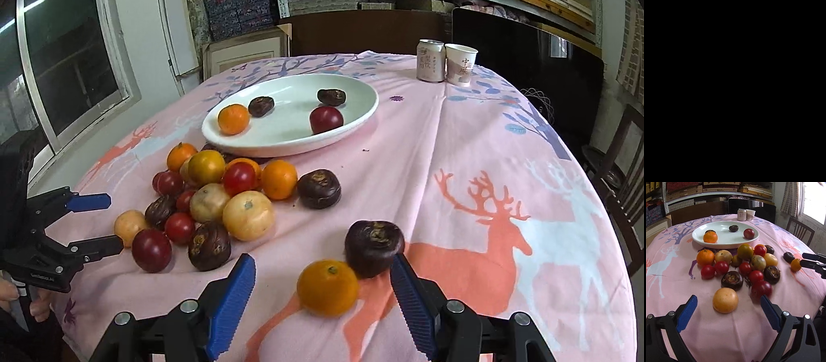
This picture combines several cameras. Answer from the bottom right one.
Question: So how far is the spot at [775, 209] from the pale orange fruit at [725, 300]? Tell me briefly.
Answer: roughly 185.1 cm

Question: Along the viewing direction, how far away is the pale orange fruit at [725, 300]? Answer in a sentence.
Answer: It's roughly 12.1 cm from the lens.

Question: Please tell me the depth of the spot at [683, 256] as seen from the camera. Tell me briefly.
Answer: 22.9 cm.

Question: closest to cam between the spot at [677, 304] and the spot at [683, 209]? Tell me briefly.
Answer: Closer: the spot at [677, 304]

